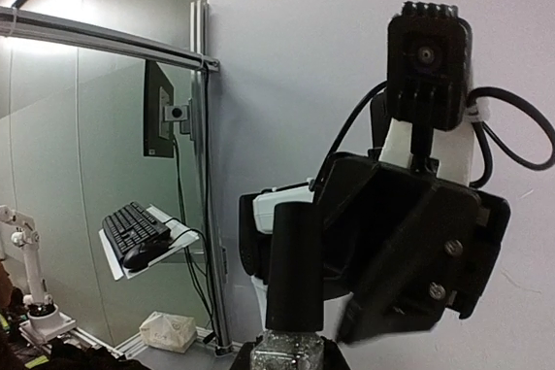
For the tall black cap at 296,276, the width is 14 mm.
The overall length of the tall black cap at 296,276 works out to 35 mm.
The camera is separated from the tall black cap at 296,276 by 84 mm.
